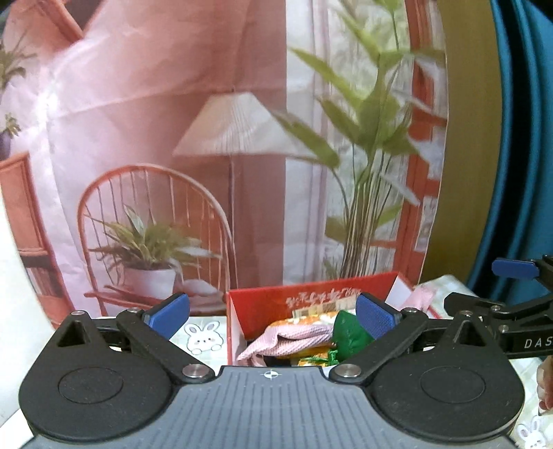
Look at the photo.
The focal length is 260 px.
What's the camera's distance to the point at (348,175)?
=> approx. 51.5 cm
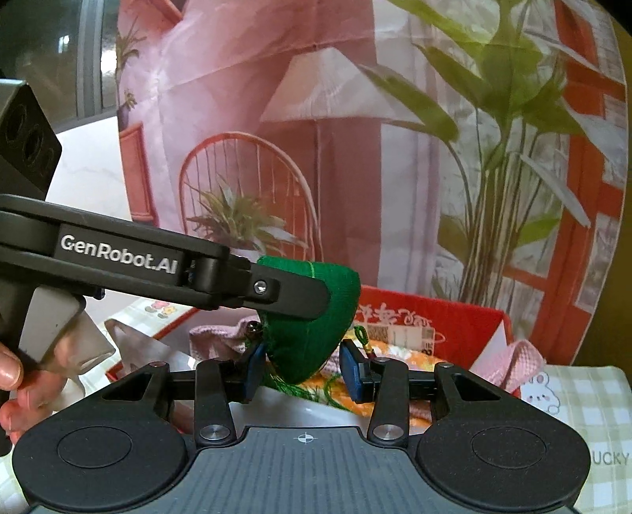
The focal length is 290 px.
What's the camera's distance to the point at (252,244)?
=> approx. 62.3 cm
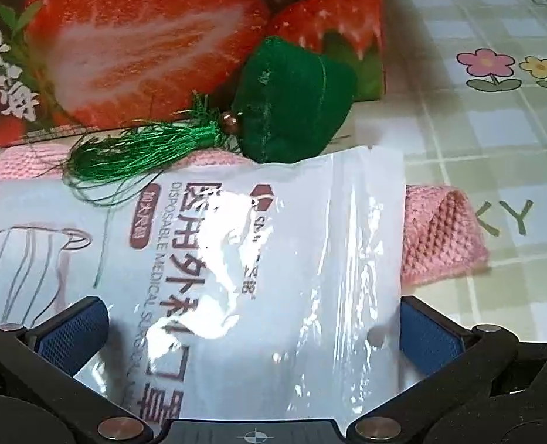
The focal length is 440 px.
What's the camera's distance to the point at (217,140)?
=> approx. 20.5 cm
